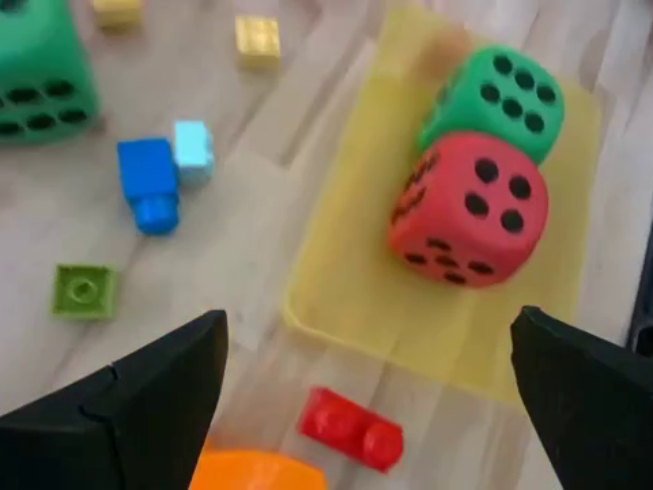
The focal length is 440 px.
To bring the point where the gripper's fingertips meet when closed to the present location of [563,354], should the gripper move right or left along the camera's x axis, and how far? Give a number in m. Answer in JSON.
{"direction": "right", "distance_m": 0.035}

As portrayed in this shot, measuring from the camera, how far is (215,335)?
0.096m

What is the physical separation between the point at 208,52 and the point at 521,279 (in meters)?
0.310

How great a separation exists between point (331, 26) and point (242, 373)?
0.299 metres

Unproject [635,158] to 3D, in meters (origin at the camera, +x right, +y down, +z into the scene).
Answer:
(0.307, -0.086, 0.434)

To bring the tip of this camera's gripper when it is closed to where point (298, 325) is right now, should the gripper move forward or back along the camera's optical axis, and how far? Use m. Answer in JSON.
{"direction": "forward", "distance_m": 0.197}

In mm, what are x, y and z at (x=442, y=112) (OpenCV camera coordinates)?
(84, -96, 320)

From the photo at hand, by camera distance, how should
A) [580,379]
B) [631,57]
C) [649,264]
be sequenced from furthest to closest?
[631,57] > [649,264] > [580,379]

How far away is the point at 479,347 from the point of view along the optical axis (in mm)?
337

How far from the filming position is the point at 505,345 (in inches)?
13.49

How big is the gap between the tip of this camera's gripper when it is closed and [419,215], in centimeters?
18.1

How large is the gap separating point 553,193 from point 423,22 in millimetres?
171

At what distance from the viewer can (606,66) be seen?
1.515ft

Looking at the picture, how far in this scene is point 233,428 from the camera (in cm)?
27.9

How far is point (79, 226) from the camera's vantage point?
290mm

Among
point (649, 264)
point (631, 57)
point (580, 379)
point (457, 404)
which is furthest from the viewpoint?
point (631, 57)

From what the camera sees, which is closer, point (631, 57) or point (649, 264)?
point (649, 264)

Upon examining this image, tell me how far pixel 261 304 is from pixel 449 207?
141mm

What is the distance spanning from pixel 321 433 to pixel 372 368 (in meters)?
0.066

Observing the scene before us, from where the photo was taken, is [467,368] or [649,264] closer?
[467,368]

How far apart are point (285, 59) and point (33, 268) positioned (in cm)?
24.3

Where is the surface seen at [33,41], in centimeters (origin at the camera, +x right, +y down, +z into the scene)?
(-15.6, -10.8, 23.3)

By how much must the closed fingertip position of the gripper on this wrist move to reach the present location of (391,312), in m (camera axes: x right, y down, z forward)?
(0.038, 0.030, 0.218)

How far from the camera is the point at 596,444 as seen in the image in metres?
0.075

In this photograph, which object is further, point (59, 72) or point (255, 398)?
point (255, 398)

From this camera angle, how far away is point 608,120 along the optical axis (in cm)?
44.0

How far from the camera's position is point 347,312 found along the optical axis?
1.046ft
